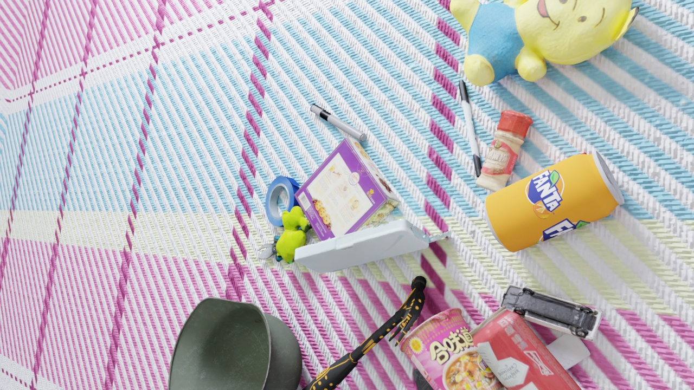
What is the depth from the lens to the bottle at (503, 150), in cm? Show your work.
Edge pixels: (519, 112), (489, 190)
Physical size across the view ≈ 11.2 cm
Size in pixels = √((519 − 489)² + (190 − 112)²) = 84 px
Focal length ≈ 500 px
Depth = focal length × physical size ÷ size in pixels = 500 × 11.2 ÷ 84 = 66.7 cm
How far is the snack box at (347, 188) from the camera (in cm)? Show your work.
Edge pixels: (329, 154), (378, 224)
Physical size across the view ≈ 14.1 cm
Size in pixels = √((378 − 329)² + (224 − 154)²) = 85 px
Depth = focal length × physical size ÷ size in pixels = 500 × 14.1 ÷ 85 = 82.9 cm
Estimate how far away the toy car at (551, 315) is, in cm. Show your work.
Edge pixels: (503, 295), (598, 326)
Physical size across the view ≈ 12.0 cm
Size in pixels = √((598 − 503)² + (326 − 295)²) = 100 px
Depth = focal length × physical size ÷ size in pixels = 500 × 12.0 ÷ 100 = 60.0 cm
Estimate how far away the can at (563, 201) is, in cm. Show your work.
Edge pixels: (491, 231), (612, 175)
Physical size across the view ≈ 16.0 cm
Size in pixels = √((612 − 491)² + (231 − 175)²) = 133 px
Depth = focal length × physical size ÷ size in pixels = 500 × 16.0 ÷ 133 = 60.2 cm
